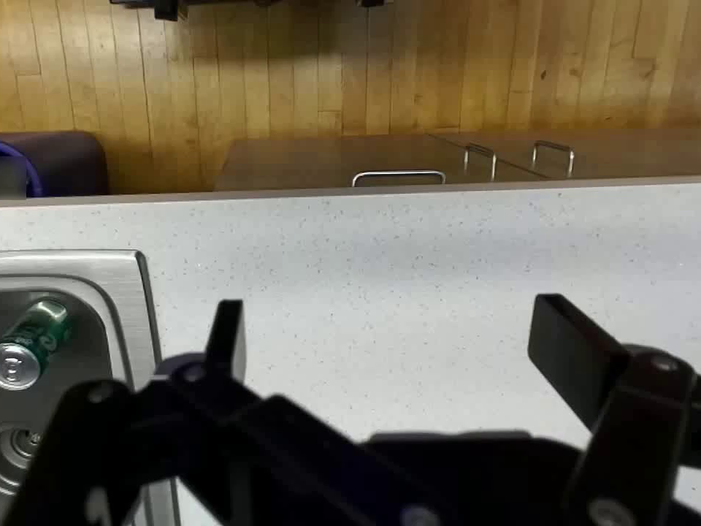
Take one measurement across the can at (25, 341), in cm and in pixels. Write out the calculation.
True size ≈ 5.0 cm
Endpoints: (10, 327), (47, 361)
Size in the image = √((47 − 10)² + (361 − 327)²) = 50 px
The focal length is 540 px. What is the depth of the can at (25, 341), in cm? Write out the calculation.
Distance = focal length × true size / size in the image = 540 × 5.0 / 50 = 54.0 cm
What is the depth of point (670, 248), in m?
0.52
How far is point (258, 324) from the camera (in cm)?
52.1
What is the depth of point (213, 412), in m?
0.10
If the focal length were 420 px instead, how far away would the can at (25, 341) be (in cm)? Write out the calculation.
Distance = focal length × true size / size in the image = 420 × 5.0 / 50 = 42.0 cm
